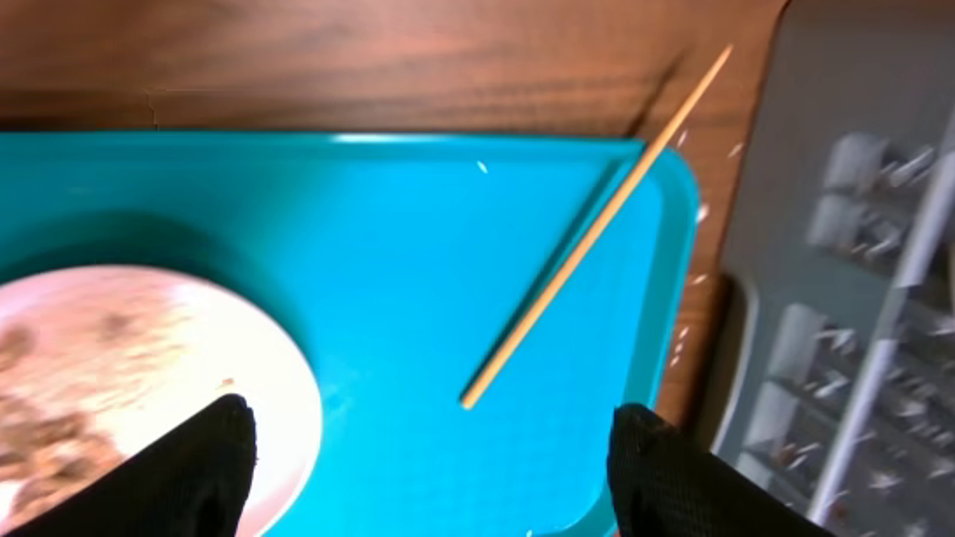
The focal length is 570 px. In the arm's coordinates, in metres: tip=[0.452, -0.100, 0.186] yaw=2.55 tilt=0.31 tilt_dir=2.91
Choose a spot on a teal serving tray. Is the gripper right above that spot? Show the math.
Teal serving tray: at (387, 237)
Where the gripper would land: (317, 161)
Offset right in the image ≈ 0.033 m
Offset up in the image ≈ -0.042 m
Image right, in the arm's axes = (cos(yaw), sin(yaw)) = (cos(2.55), sin(2.55)) = (-0.830, 0.558)
Image up, in the arm's axes = (-sin(yaw), cos(yaw)) = (-0.558, -0.830)
Move = offset right × image right + offset up × image up = 0.033 × (-0.830, 0.558) + (-0.042) × (-0.558, -0.830) = (-0.004, 0.053) m
Target = tip + move = (0.452, -0.100) + (-0.004, 0.053) = (0.448, -0.047) m
Length of the move = √((-0.004)² + 0.053²) = 0.053 m
Lined up (within 0.02 m)? 0.053 ≥ 0.02, so no
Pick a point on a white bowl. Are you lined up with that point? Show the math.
White bowl: at (254, 359)
Where the gripper would land: (317, 161)
Offset right in the image ≈ -0.038 m
Offset up in the image ≈ -0.096 m
Image right, in the arm's axes = (cos(yaw), sin(yaw)) = (cos(2.55), sin(2.55)) = (-0.830, 0.558)
Image up, in the arm's axes = (-sin(yaw), cos(yaw)) = (-0.558, -0.830)
Move = offset right × image right + offset up × image up = -0.038 × (-0.830, 0.558) + (-0.096) × (-0.558, -0.830) = (0.085, 0.058) m
Target = tip + move = (0.452, -0.100) + (0.085, 0.058) = (0.537, -0.042) m
Length of the move = √(0.085² + 0.058²) = 0.103 m
Lined up (within 0.02 m)? 0.103 ≥ 0.02, so no
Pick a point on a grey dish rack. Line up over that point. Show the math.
Grey dish rack: at (854, 425)
Where the gripper would land: (317, 161)
Offset right in the image ≈ 0.255 m
Offset up in the image ≈ -0.131 m
Image right, in the arm's axes = (cos(yaw), sin(yaw)) = (cos(2.55), sin(2.55)) = (-0.830, 0.558)
Image up, in the arm's axes = (-sin(yaw), cos(yaw)) = (-0.558, -0.830)
Move = offset right × image right + offset up × image up = 0.255 × (-0.830, 0.558) + (-0.131) × (-0.558, -0.830) = (-0.139, 0.251) m
Target = tip + move = (0.452, -0.100) + (-0.139, 0.251) = (0.313, 0.151) m
Length of the move = √((-0.139)² + 0.251²) = 0.287 m
Lined up to begin with (within 0.02 m)? 0.287 ≥ 0.02, so no
